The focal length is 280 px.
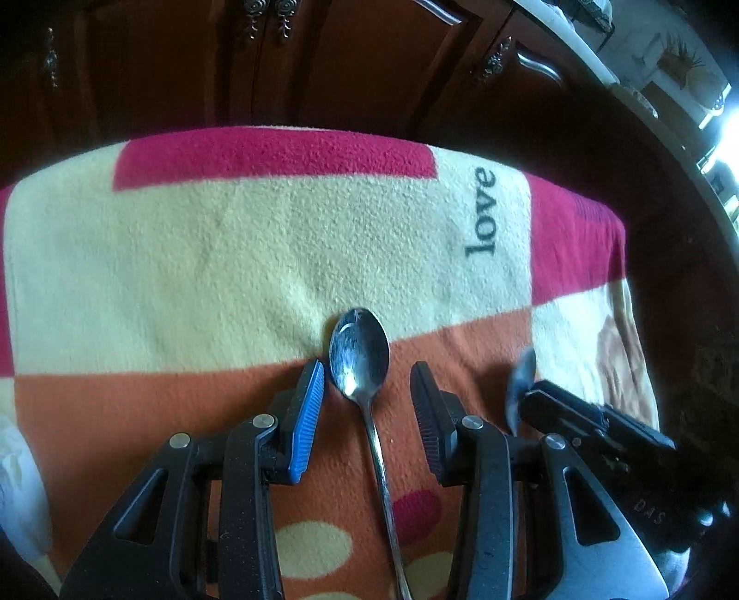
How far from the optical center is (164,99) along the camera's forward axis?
307 millimetres

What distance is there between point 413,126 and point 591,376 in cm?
56.4

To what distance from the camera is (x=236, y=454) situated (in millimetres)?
63

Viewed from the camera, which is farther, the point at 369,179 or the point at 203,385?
the point at 369,179

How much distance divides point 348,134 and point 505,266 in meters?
0.122

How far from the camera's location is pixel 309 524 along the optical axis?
9.3 centimetres

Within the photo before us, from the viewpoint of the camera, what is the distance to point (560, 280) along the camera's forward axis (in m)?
0.192

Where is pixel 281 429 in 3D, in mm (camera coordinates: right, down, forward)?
(-25, 38, 77)

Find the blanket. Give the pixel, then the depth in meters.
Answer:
[323, 240], 0.126 meters

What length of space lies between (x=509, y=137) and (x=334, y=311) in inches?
28.18

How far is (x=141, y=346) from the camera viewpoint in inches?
3.86

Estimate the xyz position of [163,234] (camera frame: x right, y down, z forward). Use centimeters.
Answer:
(-8.6, -2.9, 9.7)

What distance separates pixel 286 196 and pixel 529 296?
0.547ft

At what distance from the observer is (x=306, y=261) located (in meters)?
0.125

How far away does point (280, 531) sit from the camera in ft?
0.288

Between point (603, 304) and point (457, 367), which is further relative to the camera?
point (603, 304)

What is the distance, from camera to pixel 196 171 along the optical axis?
98 mm

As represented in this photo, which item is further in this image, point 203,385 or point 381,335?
point 381,335
